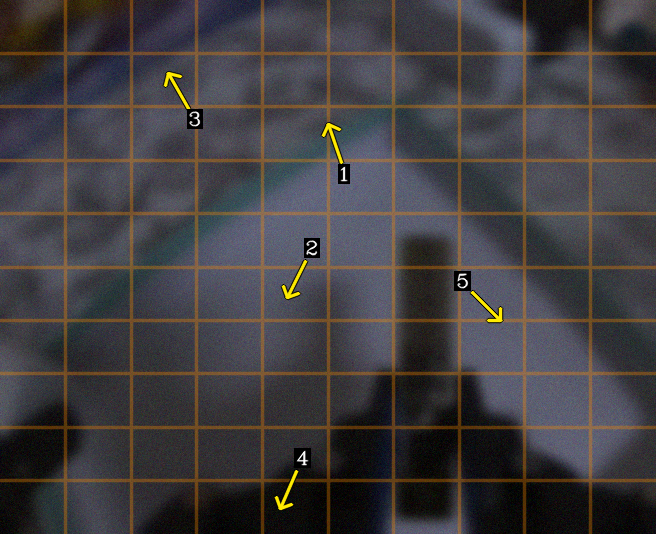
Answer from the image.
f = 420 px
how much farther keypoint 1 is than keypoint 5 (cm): 9
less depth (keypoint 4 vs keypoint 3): keypoint 4
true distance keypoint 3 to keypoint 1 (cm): 21
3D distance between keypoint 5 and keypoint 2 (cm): 11
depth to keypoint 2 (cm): 22
